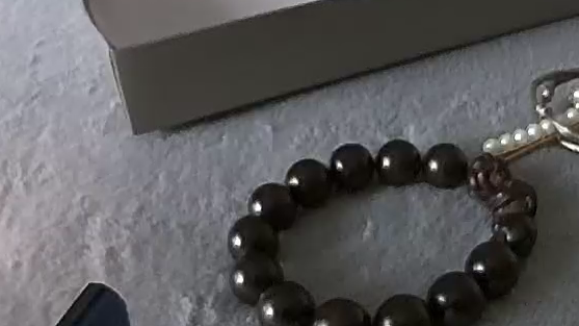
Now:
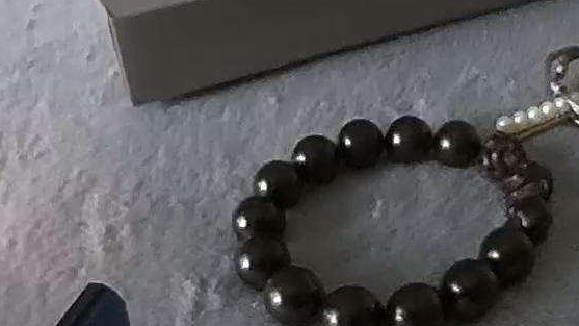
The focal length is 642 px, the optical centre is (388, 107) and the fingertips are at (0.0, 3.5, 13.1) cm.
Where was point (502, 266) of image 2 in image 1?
[487, 279]
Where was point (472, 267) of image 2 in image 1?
[458, 279]
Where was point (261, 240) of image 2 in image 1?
[256, 258]
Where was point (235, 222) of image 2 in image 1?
[230, 241]
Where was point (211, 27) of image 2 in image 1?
[209, 58]
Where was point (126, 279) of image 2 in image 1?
[127, 296]
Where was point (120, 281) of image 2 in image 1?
[120, 290]
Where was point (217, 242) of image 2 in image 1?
[215, 262]
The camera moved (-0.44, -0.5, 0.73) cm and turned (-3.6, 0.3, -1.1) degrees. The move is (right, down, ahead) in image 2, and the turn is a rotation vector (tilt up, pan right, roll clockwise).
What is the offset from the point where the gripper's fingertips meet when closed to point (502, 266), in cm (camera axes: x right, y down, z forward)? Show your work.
Same point in image 1: (487, 279)
Lens distortion: small
Without the rotation = (487, 279) rotated by (3.6, -0.3, 1.1) degrees = (479, 238)
Parallax in y = 238 - 266 = -28 px
Pixels from centre = 238 - 107 = 131 px
Depth = (focal length * move down - pixels from centre * move ahead) / parallax = (642 * (-0.5) - 131 * 0.73) / (-28) = (-321 - 95.63) / (-28) = -416.63 / (-28) = 14.9 cm
Right of the camera = (x - centre x) * depth / focal length = (502 - 388) * 14.9 / 642 = 2.6 cm
Down from the camera = (y - centre y) * depth / focal length = (266 - 107) * 14.9 / 642 = 3.7 cm
From the fingertips = (right, down, depth) - fingertips = (2.6, 3.7, 14.9) - (0.0, 3.5, 13.1) = (2.6, 0.2, 1.8) cm
Would closing now pinch that exact spot? no
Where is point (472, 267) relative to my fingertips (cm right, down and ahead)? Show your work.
Same point in image 1: (458, 279)
Lens distortion: small
Without the rotation = (458, 279) rotated by (3.6, -0.3, 1.1) degrees = (451, 238)
Parallax in y = 238 - 267 = -29 px
Pixels from centre = 238 - 107 = 131 px
Depth = (focal length * move down - pixels from centre * move ahead) / parallax = (642 * (-0.5) - 131 * 0.73) / (-29) = (-321 - 95.63) / (-29) = -416.63 / (-29) = 14.4 cm
Right of the camera = (x - centre x) * depth / focal length = (472 - 388) * 14.4 / 642 = 1.9 cm
Down from the camera = (y - centre y) * depth / focal length = (267 - 107) * 14.4 / 642 = 3.6 cm
From the fingertips = (right, down, depth) - fingertips = (1.9, 3.6, 14.4) - (0.0, 3.5, 13.1) = (1.9, 0.1, 1.3) cm
Would closing now pinch that exact spot? maybe
